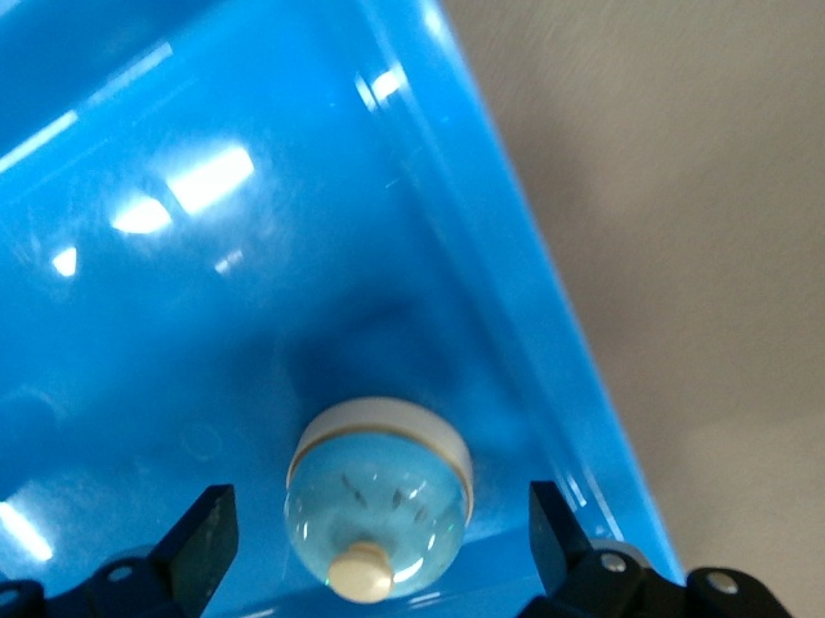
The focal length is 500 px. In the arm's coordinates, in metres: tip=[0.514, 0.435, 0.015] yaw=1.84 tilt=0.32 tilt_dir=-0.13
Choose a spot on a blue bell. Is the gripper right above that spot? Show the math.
Blue bell: pixel (375, 496)
Where the gripper would land: (382, 492)
Gap right in the picture ≈ 0.000 m
Gap up in the picture ≈ 0.012 m
Picture right, in the arm's axes = (cos(yaw), sin(yaw)) = (cos(1.84), sin(1.84)) = (-0.266, 0.964)
Picture up, in the arm's axes = (-sin(yaw), cos(yaw)) = (-0.964, -0.266)
Move = gap right × picture right + gap up × picture up = 0.000 × (-0.266, 0.964) + 0.012 × (-0.964, -0.266) = (-0.012, -0.003) m
Target = tip + move = (0.514, 0.435) + (-0.012, -0.003) = (0.502, 0.432) m
Distance to move = √((-0.012)² + (-0.003)²) = 0.012 m
Lined up (within 0.02 m)? 0.012 < 0.02, so yes
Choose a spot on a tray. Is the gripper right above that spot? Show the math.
Tray: pixel (194, 323)
Where the gripper would land: (382, 492)
Gap right in the picture ≈ -0.063 m
Gap up in the picture ≈ 0.053 m
Picture right, in the arm's axes = (cos(yaw), sin(yaw)) = (cos(1.84), sin(1.84)) = (-0.266, 0.964)
Picture up, in the arm's axes = (-sin(yaw), cos(yaw)) = (-0.964, -0.266)
Move = gap right × picture right + gap up × picture up = -0.063 × (-0.266, 0.964) + 0.053 × (-0.964, -0.266) = (-0.034, -0.075) m
Target = tip + move = (0.514, 0.435) + (-0.034, -0.075) = (0.480, 0.360) m
Distance to move = √((-0.034)² + (-0.075)²) = 0.082 m
Lined up (within 0.02 m)? 0.082 ≥ 0.02, so no
